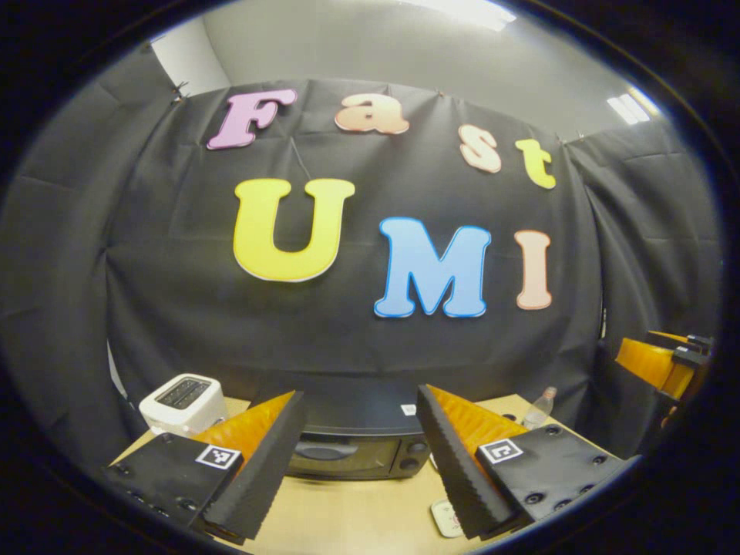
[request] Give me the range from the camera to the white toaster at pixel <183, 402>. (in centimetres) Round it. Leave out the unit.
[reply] 33
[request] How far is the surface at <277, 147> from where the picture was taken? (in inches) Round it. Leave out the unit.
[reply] 25
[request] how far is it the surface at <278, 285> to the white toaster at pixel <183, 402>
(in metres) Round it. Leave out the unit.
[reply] 0.41
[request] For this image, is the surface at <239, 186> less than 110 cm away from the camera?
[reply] Yes
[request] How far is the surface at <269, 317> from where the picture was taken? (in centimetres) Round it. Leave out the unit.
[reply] 61
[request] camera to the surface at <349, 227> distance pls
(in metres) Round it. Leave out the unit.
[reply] 0.64
